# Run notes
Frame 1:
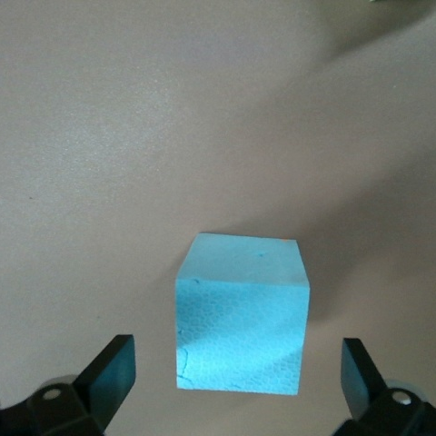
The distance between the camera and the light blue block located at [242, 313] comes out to 6.1 inches.
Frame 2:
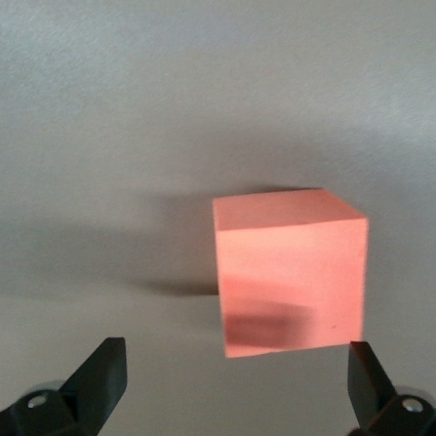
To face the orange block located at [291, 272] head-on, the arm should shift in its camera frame up.
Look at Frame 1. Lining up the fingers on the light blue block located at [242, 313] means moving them 0.1 inches right and 0.9 inches up.
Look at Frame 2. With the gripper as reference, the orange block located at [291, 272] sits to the right.
